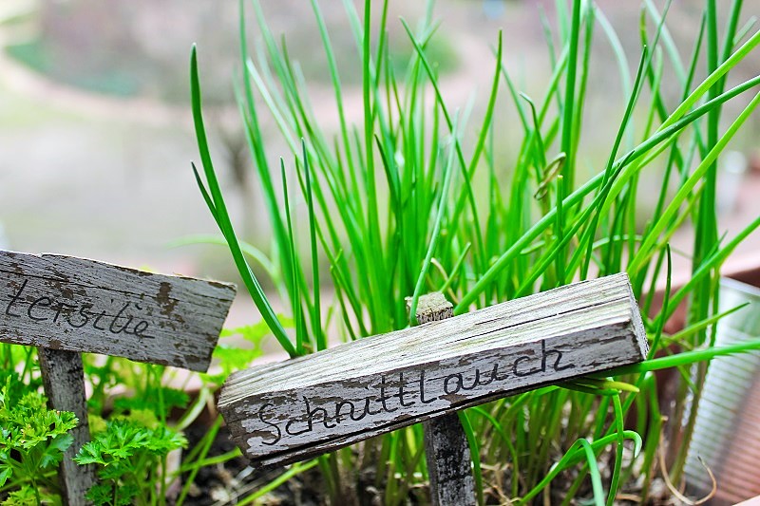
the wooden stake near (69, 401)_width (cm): 1.1
